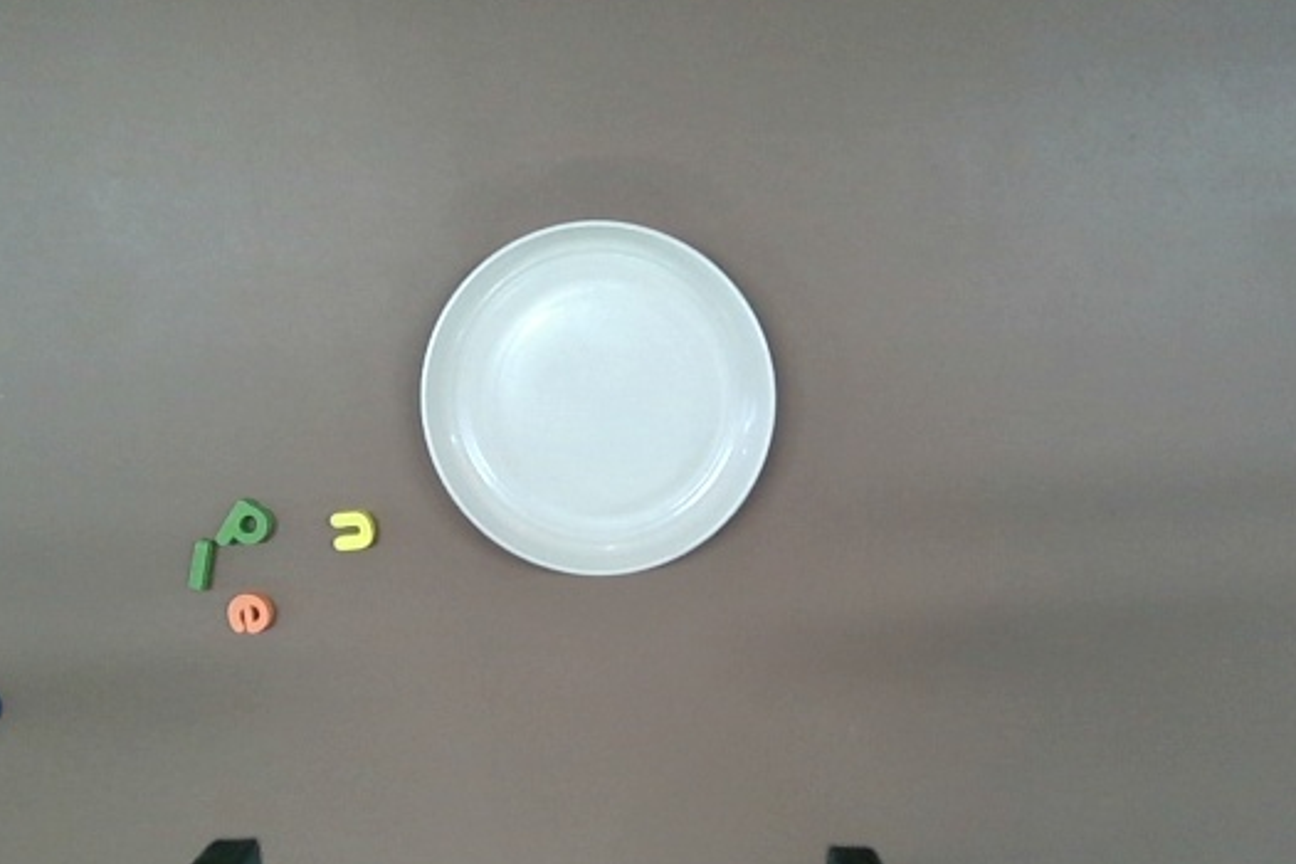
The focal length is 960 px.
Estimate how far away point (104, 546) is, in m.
0.59
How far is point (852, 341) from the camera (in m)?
0.55
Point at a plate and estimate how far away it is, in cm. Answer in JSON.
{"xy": [596, 366], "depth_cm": 55.3}
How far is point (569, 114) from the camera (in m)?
0.53
